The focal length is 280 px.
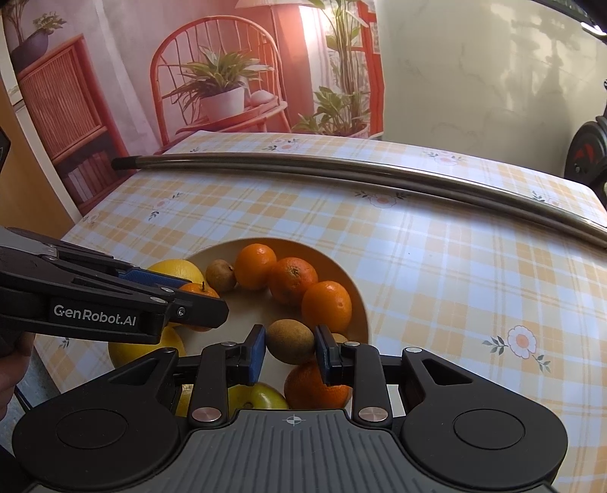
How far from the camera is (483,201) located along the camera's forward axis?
0.27 m

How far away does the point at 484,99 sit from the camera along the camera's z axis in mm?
908

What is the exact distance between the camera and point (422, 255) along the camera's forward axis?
0.823 ft

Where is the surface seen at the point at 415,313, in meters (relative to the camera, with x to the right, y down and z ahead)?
(0.100, 0.039, 0.211)

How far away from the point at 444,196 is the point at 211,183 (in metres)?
0.33

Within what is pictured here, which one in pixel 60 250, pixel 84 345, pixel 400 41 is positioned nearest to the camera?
pixel 60 250

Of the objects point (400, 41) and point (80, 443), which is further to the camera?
point (400, 41)

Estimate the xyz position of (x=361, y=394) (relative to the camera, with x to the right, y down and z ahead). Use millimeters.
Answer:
(18, 32, 64)

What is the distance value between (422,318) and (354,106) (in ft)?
3.44

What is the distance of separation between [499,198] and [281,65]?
798 millimetres

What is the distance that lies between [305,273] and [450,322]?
12.4 cm

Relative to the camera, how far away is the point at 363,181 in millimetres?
338

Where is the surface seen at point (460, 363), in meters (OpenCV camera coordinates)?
(0.125, 0.073, 0.173)

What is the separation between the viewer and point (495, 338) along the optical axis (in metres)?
0.18

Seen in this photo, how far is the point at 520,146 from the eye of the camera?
947 millimetres

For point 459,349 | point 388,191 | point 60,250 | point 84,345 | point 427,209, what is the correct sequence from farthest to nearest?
point 388,191, point 427,209, point 84,345, point 459,349, point 60,250

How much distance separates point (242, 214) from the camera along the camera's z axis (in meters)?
0.34

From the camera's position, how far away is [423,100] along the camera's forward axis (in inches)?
42.08

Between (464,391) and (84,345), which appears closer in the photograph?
(464,391)

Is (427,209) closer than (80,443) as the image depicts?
No

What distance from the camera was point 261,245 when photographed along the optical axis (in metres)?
0.24

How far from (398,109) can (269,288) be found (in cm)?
133.1

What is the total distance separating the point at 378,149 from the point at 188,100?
22.63 inches
